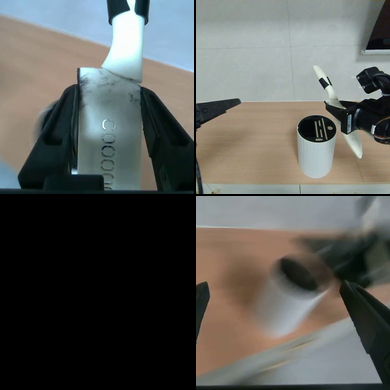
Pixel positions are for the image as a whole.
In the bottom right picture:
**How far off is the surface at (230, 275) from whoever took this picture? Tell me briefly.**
Estimated at 0.586 metres.

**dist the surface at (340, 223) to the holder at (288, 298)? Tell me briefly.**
approx 0.988 metres

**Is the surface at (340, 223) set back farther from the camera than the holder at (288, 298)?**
Yes.

